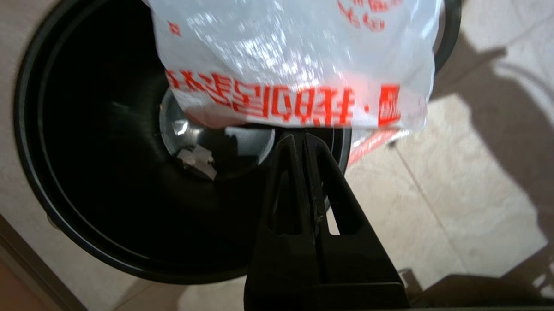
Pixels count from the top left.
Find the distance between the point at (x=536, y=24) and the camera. About 54.9cm.
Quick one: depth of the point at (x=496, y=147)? About 58.1cm.
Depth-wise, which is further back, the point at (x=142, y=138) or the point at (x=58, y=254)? The point at (x=58, y=254).
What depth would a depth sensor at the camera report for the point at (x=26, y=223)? About 53.5cm.
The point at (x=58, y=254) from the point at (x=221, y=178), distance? About 34.4cm.
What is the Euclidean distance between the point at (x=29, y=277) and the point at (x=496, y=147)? About 87.6cm.
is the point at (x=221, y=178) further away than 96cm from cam No.
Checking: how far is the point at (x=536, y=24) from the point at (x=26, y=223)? About 100.2cm.
